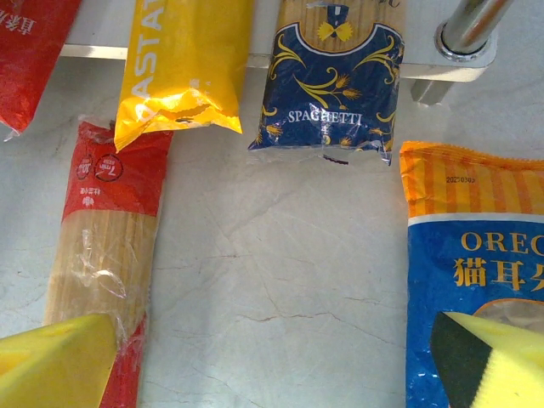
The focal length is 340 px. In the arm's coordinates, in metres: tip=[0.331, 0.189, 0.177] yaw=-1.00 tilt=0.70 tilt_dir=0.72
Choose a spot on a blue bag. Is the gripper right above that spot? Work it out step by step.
Blue bag: at (476, 280)
Going straight down, the gripper lands at: (299, 301)
Offset right in the image ≈ 0.101 m
Offset up in the image ≈ 0.013 m
Image right, in the arm's axes = (cos(yaw), sin(yaw)) = (cos(-1.00), sin(-1.00)) = (0.540, -0.841)
Image up, in the arm's axes = (-sin(yaw), cos(yaw)) = (0.841, 0.540)
Move = offset right × image right + offset up × image up = 0.101 × (0.540, -0.841) + 0.013 × (0.841, 0.540) = (0.065, -0.078) m
Target = tip + move = (0.331, 0.189) + (0.065, -0.078) = (0.396, 0.111) m
Distance to move = √(0.065² + (-0.078)²) = 0.102 m
Lined up (within 0.02 m)? 0.102 ≥ 0.02, so no
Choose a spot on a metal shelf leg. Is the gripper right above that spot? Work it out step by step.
Metal shelf leg: at (468, 29)
Going straight down, the gripper lands at: (299, 301)
Offset right in the image ≈ 0.098 m
Offset up in the image ≈ 0.143 m
Image right, in the arm's axes = (cos(yaw), sin(yaw)) = (cos(-1.00), sin(-1.00)) = (0.540, -0.841)
Image up, in the arm's axes = (-sin(yaw), cos(yaw)) = (0.841, 0.540)
Move = offset right × image right + offset up × image up = 0.098 × (0.540, -0.841) + 0.143 × (0.841, 0.540) = (0.173, -0.005) m
Target = tip + move = (0.331, 0.189) + (0.173, -0.005) = (0.504, 0.184) m
Distance to move = √(0.173² + (-0.005)²) = 0.173 m
Lined up (within 0.02 m)? 0.173 ≥ 0.02, so no
